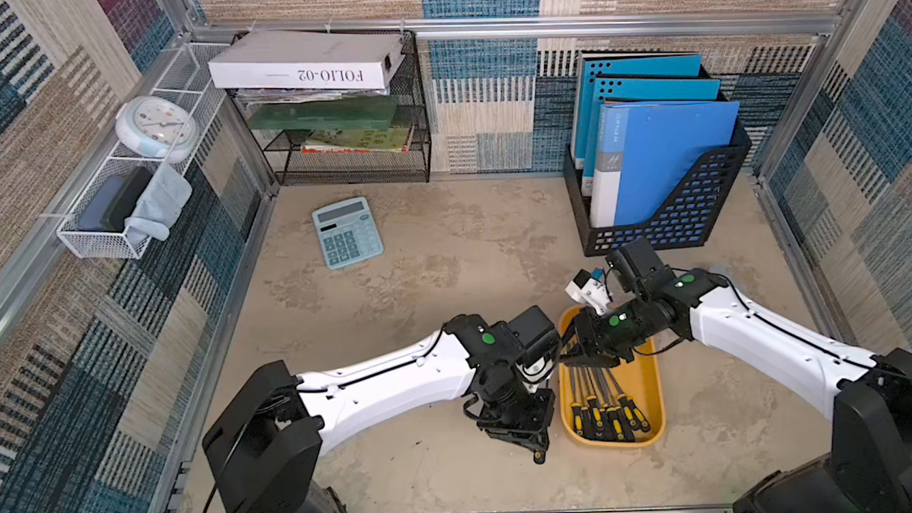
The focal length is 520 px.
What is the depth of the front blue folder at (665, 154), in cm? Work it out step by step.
Actual size ≈ 19.9 cm
Opposite edges: (665, 100), (665, 207)
Apparent size = 207 - 100 = 107 px
Depth = focal length * actual size / apparent size = 520 * 19.9 / 107 = 96.7 cm
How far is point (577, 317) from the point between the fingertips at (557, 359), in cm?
8.7
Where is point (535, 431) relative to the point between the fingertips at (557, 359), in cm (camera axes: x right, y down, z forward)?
-4.5, 5.7, -14.1
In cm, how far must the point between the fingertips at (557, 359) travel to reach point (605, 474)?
20.4
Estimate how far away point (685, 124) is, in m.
0.929
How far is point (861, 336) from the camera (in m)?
0.965
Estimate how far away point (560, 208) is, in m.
1.170
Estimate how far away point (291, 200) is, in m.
1.216
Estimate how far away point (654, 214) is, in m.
1.010
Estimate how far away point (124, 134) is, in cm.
72.8
